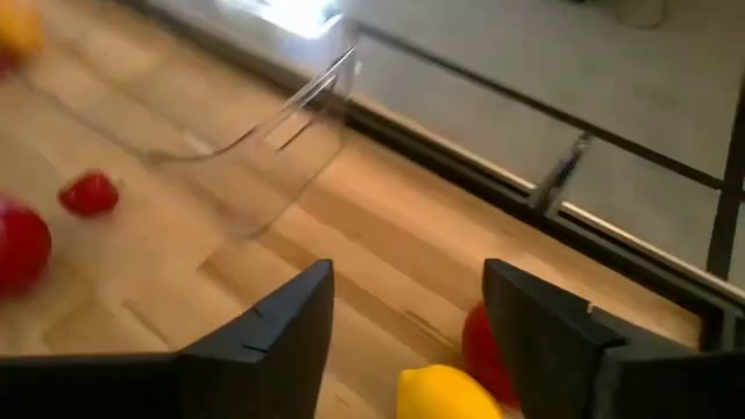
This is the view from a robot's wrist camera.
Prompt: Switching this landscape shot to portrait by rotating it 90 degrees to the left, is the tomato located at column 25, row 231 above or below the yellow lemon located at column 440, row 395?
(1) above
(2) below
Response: (2) below

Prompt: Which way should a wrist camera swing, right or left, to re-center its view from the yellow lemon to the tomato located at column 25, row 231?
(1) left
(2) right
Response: (1) left

